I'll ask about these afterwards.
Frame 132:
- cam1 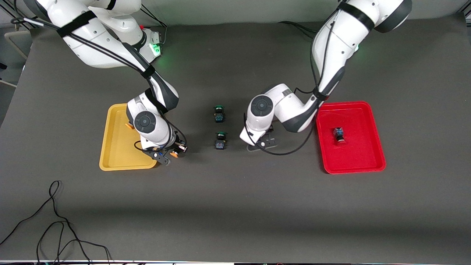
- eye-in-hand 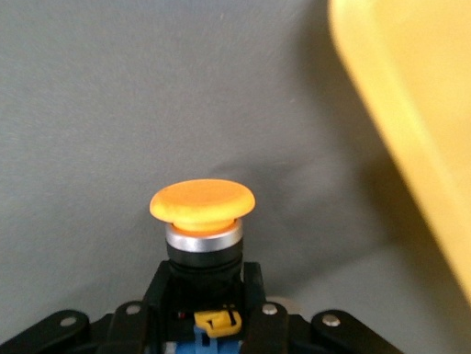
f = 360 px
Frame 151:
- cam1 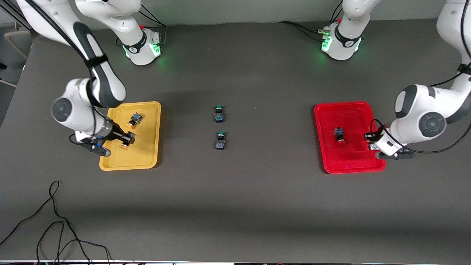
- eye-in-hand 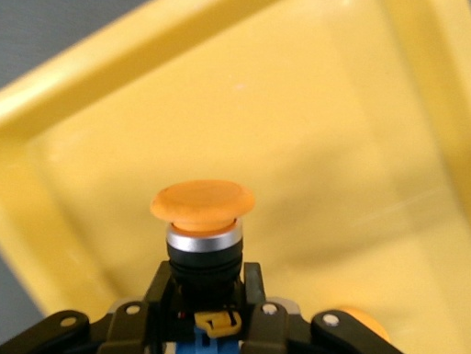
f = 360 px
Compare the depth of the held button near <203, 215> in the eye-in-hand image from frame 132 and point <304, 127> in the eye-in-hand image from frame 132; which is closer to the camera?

the held button near <203, 215> in the eye-in-hand image from frame 132

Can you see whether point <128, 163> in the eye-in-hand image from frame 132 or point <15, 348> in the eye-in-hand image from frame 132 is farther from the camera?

point <128, 163> in the eye-in-hand image from frame 132

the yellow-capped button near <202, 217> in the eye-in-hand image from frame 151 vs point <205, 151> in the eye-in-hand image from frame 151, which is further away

point <205, 151> in the eye-in-hand image from frame 151

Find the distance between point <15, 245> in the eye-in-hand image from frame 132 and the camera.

17.4 centimetres

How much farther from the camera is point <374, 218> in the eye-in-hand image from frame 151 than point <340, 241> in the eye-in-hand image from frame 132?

3.5 centimetres

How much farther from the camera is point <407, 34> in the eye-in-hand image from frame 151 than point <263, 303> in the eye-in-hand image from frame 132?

6.3 centimetres

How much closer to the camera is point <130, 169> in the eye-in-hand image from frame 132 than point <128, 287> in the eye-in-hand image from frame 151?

6.6 centimetres

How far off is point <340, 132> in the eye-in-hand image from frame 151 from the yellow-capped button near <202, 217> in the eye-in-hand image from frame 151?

11.3 centimetres

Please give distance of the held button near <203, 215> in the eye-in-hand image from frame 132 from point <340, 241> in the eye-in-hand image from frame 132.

9.1 centimetres

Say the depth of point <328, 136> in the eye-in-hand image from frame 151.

20.4 centimetres

